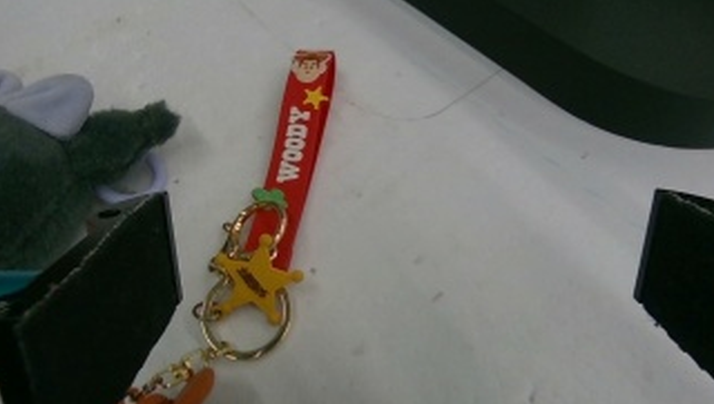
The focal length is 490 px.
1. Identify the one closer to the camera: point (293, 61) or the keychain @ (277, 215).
the keychain @ (277, 215)
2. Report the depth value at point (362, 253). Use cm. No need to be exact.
18cm
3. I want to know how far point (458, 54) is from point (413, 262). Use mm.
109mm
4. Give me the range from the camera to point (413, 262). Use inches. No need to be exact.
7in
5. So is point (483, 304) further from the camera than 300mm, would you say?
no
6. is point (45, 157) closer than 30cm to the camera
yes
